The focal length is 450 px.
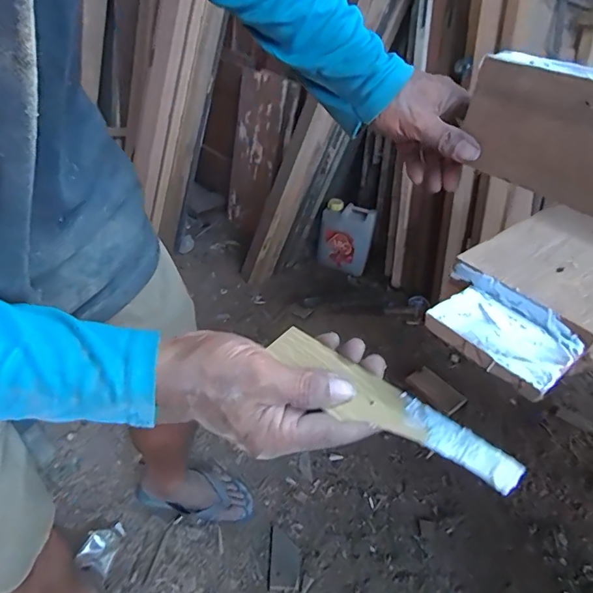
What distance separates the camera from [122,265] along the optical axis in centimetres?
49.2

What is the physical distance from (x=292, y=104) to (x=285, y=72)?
0.12 m

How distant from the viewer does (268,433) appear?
0.28 m

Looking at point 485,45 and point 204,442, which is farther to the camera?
point 485,45

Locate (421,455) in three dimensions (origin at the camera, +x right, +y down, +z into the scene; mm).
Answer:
(320, 407, 1157)

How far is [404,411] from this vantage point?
0.944 ft

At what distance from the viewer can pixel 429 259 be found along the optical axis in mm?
1660

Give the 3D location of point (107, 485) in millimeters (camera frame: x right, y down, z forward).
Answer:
(-446, 446, 1066)

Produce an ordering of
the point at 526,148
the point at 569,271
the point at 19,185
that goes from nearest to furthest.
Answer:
the point at 19,185 < the point at 569,271 < the point at 526,148

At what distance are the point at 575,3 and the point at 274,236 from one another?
1179 mm

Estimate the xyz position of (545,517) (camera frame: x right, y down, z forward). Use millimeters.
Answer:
(593, 526, 1076)

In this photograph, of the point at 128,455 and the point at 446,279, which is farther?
the point at 446,279

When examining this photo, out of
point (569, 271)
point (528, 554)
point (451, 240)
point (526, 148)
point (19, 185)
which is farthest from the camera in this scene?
point (451, 240)

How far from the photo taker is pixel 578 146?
35.9 centimetres

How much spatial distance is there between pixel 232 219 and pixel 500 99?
5.826 ft

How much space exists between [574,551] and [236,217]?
1682 millimetres

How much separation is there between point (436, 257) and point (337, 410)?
4.735 ft

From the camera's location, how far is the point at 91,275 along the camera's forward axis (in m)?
0.47

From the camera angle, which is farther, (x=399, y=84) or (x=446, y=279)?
(x=446, y=279)

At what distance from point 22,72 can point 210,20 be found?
5.158 ft

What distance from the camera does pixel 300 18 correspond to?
1.249ft

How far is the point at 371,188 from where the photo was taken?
6.366 ft

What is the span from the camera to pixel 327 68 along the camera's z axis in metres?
0.40
